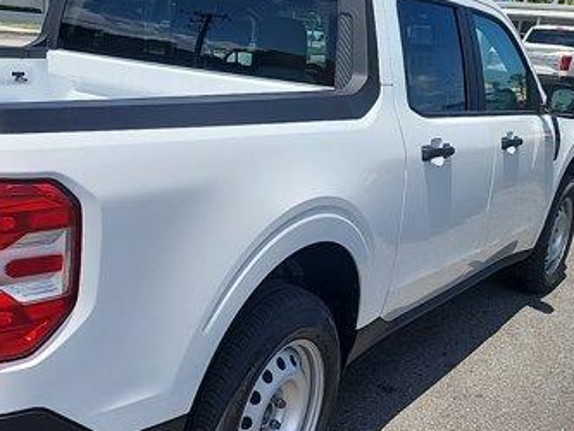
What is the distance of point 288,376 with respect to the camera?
9.41ft

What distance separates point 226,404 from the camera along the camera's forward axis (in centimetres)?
247

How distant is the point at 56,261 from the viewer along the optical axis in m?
1.84

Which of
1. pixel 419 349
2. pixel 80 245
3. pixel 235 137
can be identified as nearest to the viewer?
pixel 80 245

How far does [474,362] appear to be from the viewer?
4.67 meters

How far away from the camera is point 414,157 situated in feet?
10.9

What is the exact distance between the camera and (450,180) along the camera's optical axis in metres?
3.69

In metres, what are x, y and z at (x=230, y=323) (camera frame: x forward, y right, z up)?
(2.41, -0.17, -0.32)

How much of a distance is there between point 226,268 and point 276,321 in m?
0.39

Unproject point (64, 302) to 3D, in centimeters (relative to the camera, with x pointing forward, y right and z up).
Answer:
(188, -52, -20)

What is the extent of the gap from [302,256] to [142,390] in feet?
3.02

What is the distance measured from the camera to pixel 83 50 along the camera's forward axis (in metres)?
4.13

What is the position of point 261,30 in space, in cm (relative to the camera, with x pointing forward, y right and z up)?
(341, -11, 76)

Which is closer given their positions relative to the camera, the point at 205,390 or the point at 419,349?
the point at 205,390

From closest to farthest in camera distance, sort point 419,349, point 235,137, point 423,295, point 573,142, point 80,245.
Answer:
1. point 80,245
2. point 235,137
3. point 423,295
4. point 419,349
5. point 573,142

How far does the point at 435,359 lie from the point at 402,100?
1840 mm

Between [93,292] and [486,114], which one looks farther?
[486,114]

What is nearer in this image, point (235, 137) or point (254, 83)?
point (235, 137)

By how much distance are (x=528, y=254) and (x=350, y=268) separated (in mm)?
2698

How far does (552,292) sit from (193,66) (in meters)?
3.68

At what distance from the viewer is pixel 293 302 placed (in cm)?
273

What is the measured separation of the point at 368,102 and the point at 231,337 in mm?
1070

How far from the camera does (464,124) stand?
3.85 m
